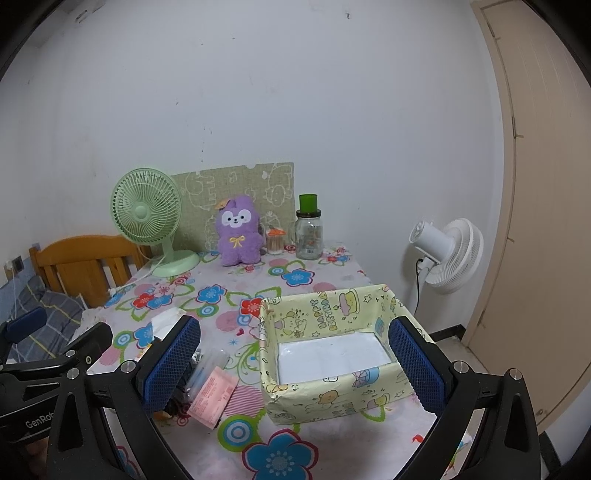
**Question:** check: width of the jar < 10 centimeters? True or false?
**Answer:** true

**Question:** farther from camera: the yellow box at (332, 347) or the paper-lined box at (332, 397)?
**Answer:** yellow box

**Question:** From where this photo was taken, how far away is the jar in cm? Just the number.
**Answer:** 64.8

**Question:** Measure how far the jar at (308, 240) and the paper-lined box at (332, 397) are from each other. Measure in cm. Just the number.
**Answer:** 49.2

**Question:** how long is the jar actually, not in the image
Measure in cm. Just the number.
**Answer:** 19.0

